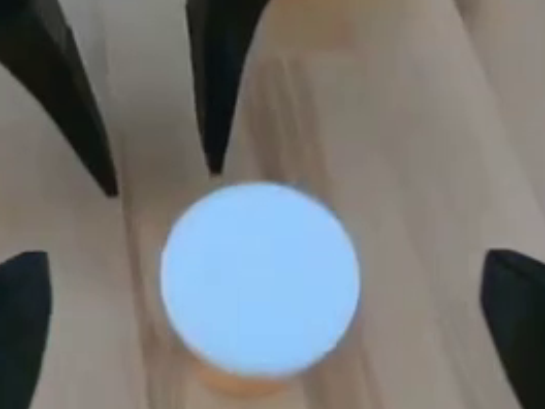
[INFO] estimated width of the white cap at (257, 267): 4.3 cm
